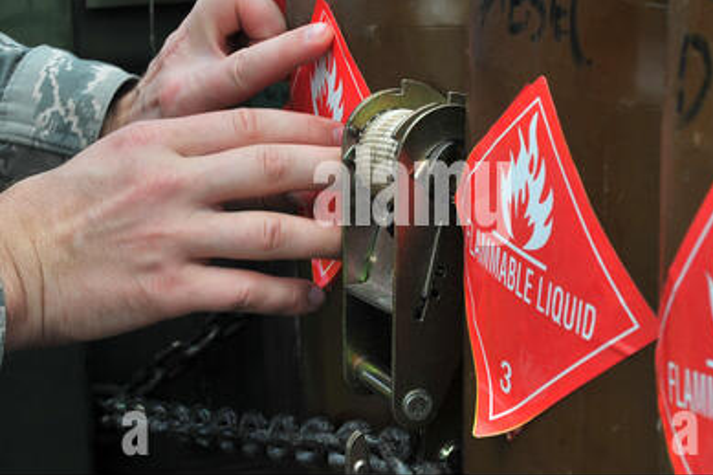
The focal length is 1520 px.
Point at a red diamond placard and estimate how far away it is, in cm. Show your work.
Position in the image: (539, 272)
Endpoints: (525, 92), (550, 404)
Apparent size = sqrt((550 - 525)^2 + (404 - 92)^2) = 313 px
True size ≈ 13.5 cm
Depth = focal length * true size / apparent size = 1520 * 13.5 / 313 = 65.6 cm
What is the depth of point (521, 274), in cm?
66.5
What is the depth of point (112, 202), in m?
0.83
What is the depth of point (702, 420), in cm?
57.5
